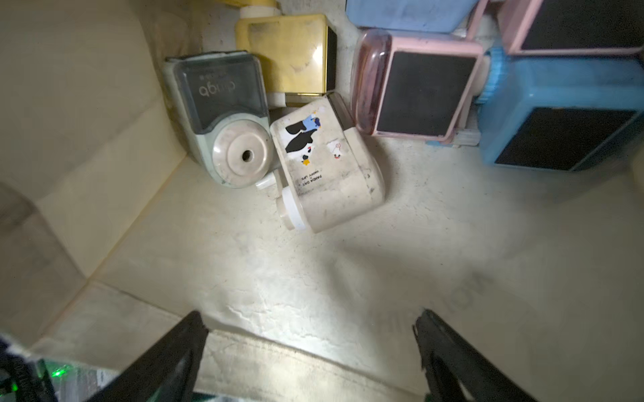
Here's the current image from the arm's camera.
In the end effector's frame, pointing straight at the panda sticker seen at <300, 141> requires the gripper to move up.
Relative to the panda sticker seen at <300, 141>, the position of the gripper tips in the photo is lower.
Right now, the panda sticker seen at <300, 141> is 0.105 meters from the gripper tips.
